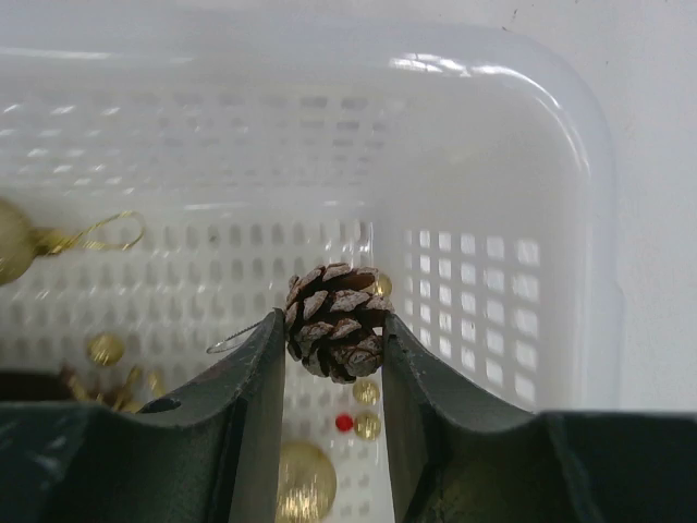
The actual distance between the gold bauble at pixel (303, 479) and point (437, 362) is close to 0.115m.
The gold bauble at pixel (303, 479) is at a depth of 0.182m.
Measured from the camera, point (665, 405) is 0.241m away.
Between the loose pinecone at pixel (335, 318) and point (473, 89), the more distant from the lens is the loose pinecone at pixel (335, 318).
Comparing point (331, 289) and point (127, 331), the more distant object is point (127, 331).
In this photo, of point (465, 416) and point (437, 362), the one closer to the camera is point (465, 416).
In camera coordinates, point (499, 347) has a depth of 0.136m.
